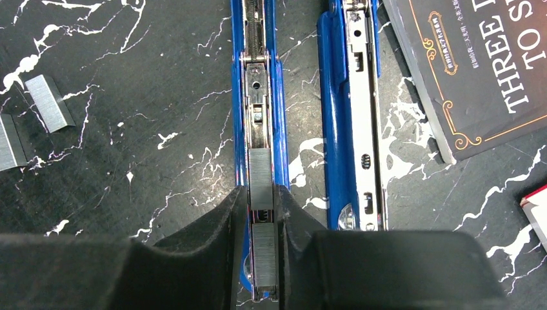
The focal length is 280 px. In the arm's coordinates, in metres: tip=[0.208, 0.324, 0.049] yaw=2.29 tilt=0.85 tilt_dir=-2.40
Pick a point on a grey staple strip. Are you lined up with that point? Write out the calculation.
Grey staple strip: pixel (264, 274)
Spot straight below the gripper: (259, 189)
Offset right in the image: about 0.002 m
Offset up in the image: about -0.048 m
Image right, in the arm's axes = (cos(yaw), sin(yaw)) = (cos(2.29), sin(2.29)) = (-0.659, 0.752)
Image up, in the arm's axes = (-sin(yaw), cos(yaw)) = (-0.752, -0.659)
Move = offset right * image right + offset up * image up = 0.002 * (-0.659, 0.752) + (-0.048) * (-0.752, -0.659) = (0.035, 0.033) m
Target = tip + move = (0.208, 0.324) + (0.035, 0.033) = (0.243, 0.357) m
Length of the move = sqrt(0.035^2 + 0.033^2) = 0.048 m
Lined up (within 0.02 m)? 0.048 >= 0.02, so no
